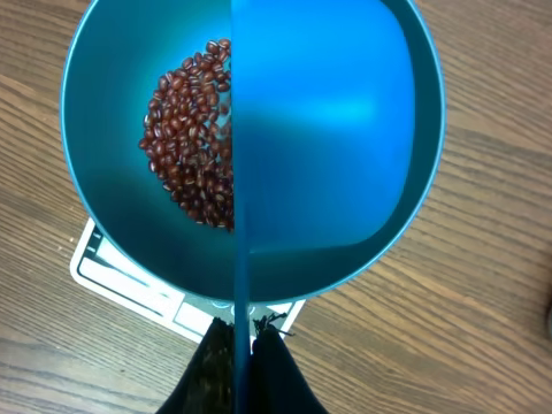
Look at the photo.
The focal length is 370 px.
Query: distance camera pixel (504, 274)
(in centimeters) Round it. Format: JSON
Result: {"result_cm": 28}
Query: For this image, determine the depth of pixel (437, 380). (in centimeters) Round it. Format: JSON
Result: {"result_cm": 28}
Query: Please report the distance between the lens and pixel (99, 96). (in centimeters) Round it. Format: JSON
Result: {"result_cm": 17}
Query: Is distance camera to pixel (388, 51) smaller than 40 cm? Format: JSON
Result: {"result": true}
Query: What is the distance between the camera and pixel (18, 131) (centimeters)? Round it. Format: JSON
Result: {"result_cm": 25}
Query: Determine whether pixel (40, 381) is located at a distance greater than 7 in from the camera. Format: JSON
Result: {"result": true}
